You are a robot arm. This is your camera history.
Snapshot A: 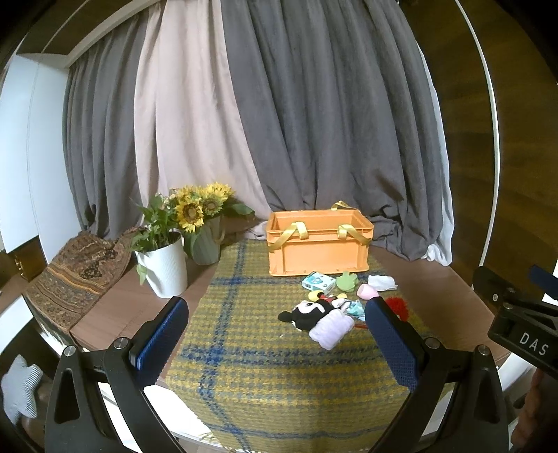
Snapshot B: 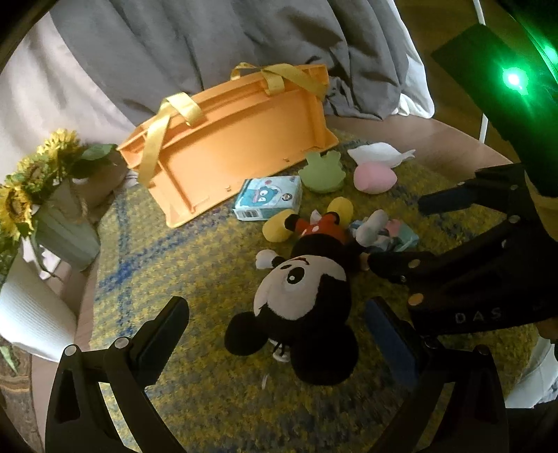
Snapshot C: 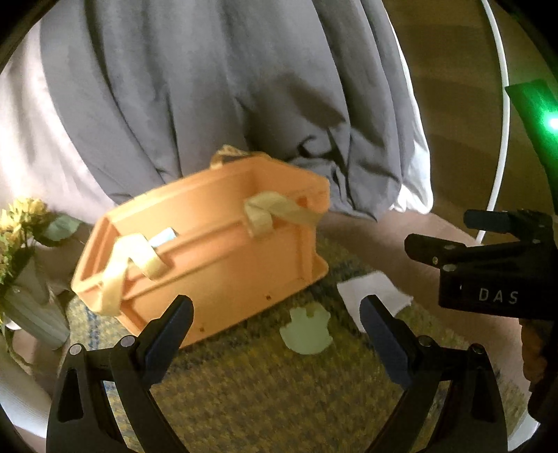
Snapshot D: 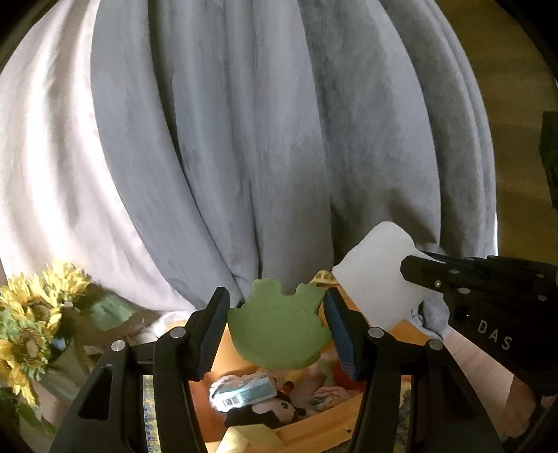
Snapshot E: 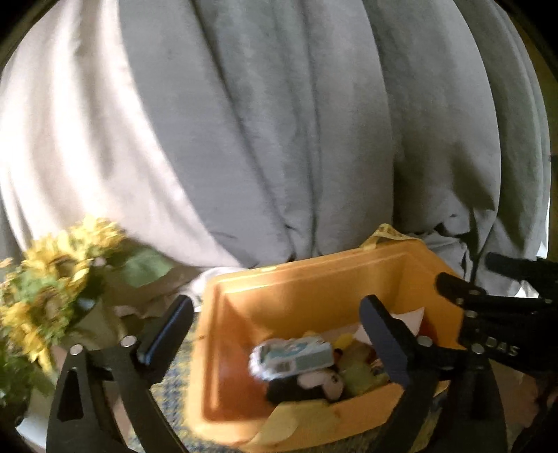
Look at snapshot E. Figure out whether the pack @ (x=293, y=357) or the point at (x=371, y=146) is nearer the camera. The pack @ (x=293, y=357)
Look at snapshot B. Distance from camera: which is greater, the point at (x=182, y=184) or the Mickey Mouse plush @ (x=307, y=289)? The point at (x=182, y=184)
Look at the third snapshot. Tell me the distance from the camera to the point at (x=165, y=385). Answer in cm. 18.0 cm
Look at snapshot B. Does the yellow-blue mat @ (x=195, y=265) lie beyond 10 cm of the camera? Yes
